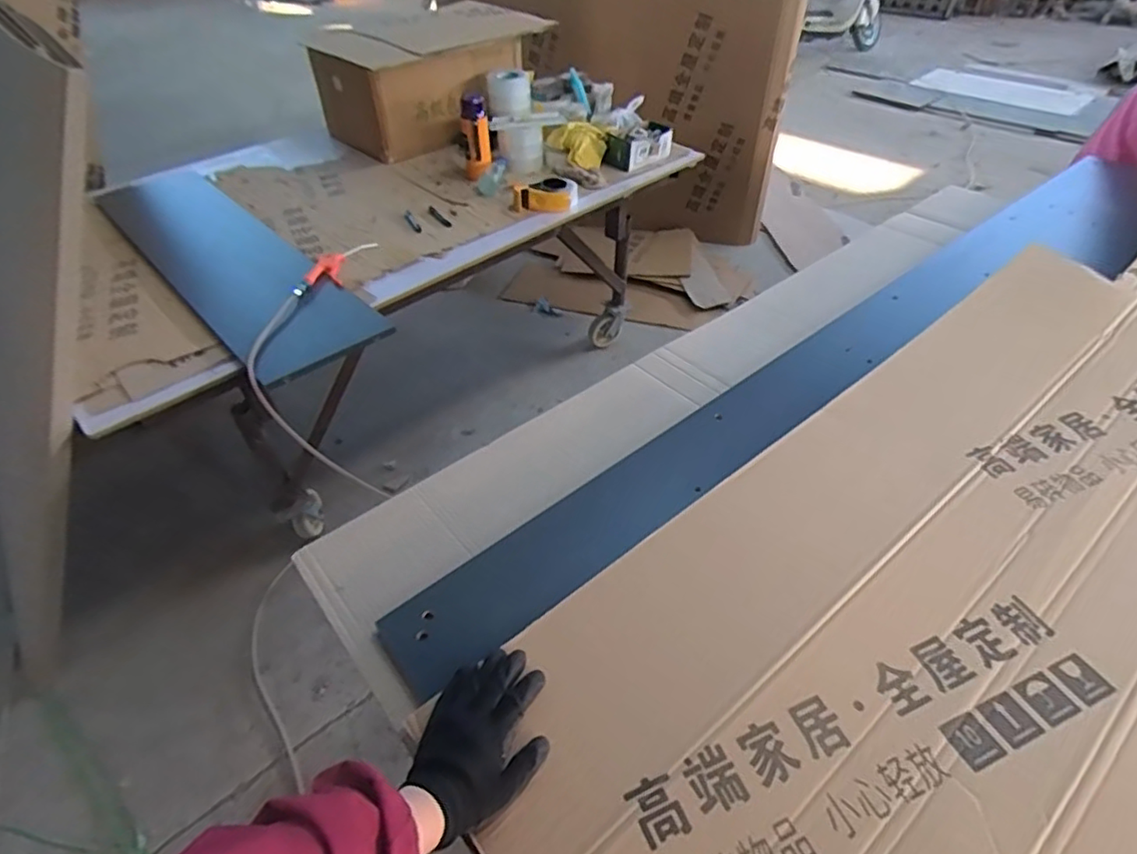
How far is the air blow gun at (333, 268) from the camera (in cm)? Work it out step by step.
Endpoints: (295, 295), (378, 245)
Real size ≈ 23.8 cm
Size in pixels = √((378 - 295)² + (295 - 245)²) = 97 px
Focal length ≈ 620 px
Depth = focal length · real size / size in pixels = 620 · 23.8 / 97 = 152.1 cm
